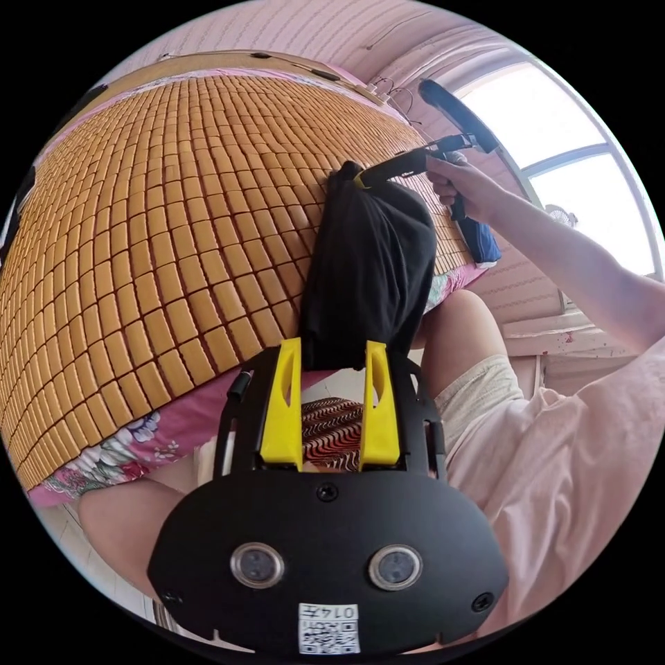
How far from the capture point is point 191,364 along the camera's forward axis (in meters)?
0.144

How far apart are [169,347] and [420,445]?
0.196 meters

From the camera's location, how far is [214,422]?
159 mm

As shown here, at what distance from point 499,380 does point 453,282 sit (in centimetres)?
28.4

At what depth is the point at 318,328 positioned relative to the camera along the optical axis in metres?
0.205

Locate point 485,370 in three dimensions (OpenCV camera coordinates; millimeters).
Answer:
(262, 57, 282)

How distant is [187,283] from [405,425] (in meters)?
0.204

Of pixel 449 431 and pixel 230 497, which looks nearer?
pixel 230 497

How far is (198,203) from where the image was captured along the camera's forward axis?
0.153 m

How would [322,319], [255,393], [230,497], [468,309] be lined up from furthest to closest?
[468,309]
[322,319]
[255,393]
[230,497]

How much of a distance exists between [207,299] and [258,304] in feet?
0.167

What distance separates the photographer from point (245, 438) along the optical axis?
0.063 m

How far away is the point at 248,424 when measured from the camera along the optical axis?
2.67 inches

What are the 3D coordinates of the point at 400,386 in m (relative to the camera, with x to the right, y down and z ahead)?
(0.030, 0.022, 0.087)

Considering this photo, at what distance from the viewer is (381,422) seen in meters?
0.072

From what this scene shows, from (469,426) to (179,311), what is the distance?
38.2 cm

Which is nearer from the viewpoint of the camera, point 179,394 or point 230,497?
point 230,497

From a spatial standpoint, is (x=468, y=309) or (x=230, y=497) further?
(x=468, y=309)

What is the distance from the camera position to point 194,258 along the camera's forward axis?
0.499ft

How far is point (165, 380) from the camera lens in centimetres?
12.9

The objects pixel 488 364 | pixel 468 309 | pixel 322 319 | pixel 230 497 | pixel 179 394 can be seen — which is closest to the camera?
pixel 230 497

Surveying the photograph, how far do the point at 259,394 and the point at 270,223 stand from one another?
0.204 metres

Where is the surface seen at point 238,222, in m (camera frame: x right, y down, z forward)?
(-0.109, -0.130, 0.178)
